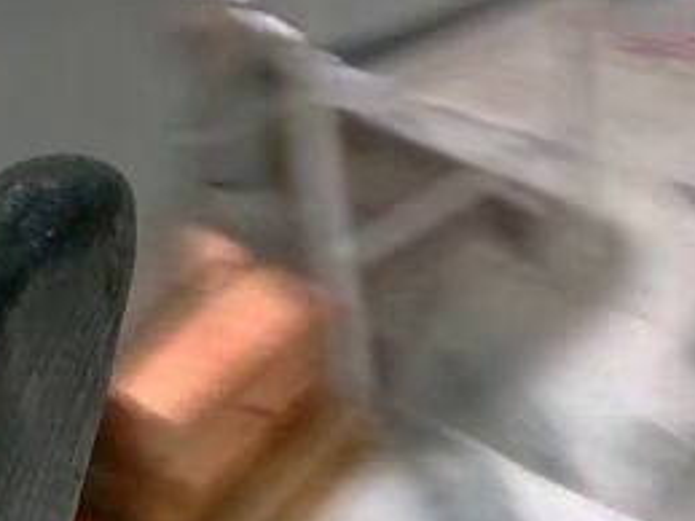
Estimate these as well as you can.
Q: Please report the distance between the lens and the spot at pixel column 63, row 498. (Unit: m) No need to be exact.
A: Estimated at 0.09 m.
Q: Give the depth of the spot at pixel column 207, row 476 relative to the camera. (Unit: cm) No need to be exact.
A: It's 96 cm away.
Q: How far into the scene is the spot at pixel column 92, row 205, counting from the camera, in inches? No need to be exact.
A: I'd say 4 in.
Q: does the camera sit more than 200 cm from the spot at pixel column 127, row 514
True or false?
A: False
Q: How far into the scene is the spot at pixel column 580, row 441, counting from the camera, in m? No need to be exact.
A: 1.13 m, roughly.
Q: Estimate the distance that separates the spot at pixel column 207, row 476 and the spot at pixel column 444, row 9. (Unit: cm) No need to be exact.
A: I get 47 cm.
